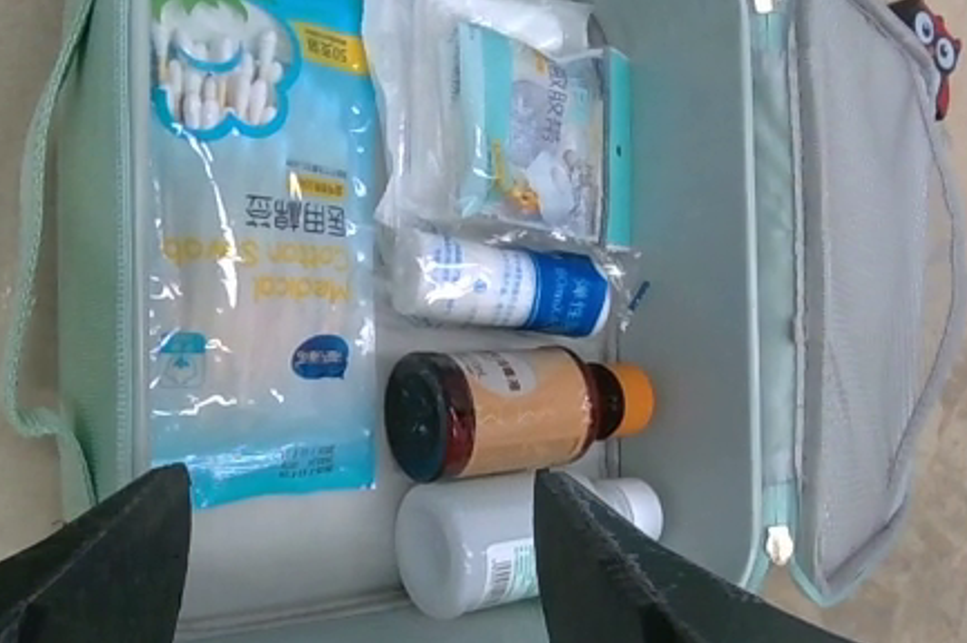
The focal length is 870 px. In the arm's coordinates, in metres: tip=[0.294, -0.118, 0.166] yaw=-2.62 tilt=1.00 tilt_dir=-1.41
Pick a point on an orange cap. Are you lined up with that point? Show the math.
Orange cap: at (639, 391)
Spot straight below the gripper: (162, 446)
Error right in the image ≈ 0.175 m
Error up in the image ≈ 0.018 m
Image right, in the arm's axes = (cos(yaw), sin(yaw)) = (cos(-2.62), sin(-2.62)) = (-0.867, -0.498)
Image up, in the arm's axes = (-sin(yaw), cos(yaw)) = (0.498, -0.867)
Move = error right × image right + error up × image up = 0.175 × (-0.867, -0.498) + 0.018 × (0.498, -0.867) = (-0.143, -0.103) m
New position = tip + move = (0.294, -0.118) + (-0.143, -0.103) = (0.151, -0.221) m
Length of the move = √((-0.143)² + (-0.103)²) = 0.176 m
Lined up (within 0.02 m)? 0.176 ≥ 0.02, so no
